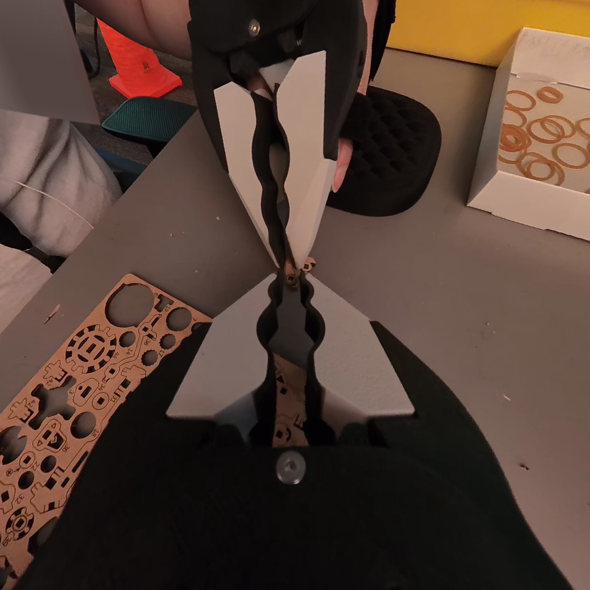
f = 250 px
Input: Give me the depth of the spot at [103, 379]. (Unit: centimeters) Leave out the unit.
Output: 14.8
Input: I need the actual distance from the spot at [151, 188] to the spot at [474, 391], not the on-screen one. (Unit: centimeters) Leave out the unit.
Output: 27.5
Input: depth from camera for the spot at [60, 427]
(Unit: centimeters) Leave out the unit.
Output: 13.8
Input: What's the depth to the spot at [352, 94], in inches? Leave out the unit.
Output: 4.4
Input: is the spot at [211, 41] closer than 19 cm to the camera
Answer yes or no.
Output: Yes.
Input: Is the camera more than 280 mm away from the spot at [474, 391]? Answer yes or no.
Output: No.
